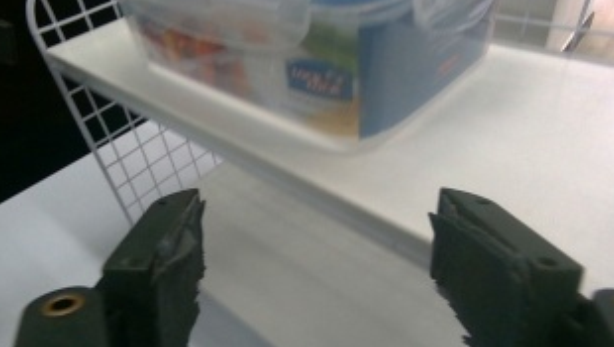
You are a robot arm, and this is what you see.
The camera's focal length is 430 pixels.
Query: Not the pixel distance, the real one: how far is the spot at pixel (199,18) from the spot at pixel (258,10)? Answer in a sentence.
Result: The spot at pixel (199,18) and the spot at pixel (258,10) sit about 5 cm from each other.
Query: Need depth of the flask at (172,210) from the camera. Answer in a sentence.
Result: I can't see the flask here.
Query: The container at (300,38) is how far from the camera? Answer in a sentence.
Result: From the viewpoint of this photo, the container at (300,38) is 16 cm away.
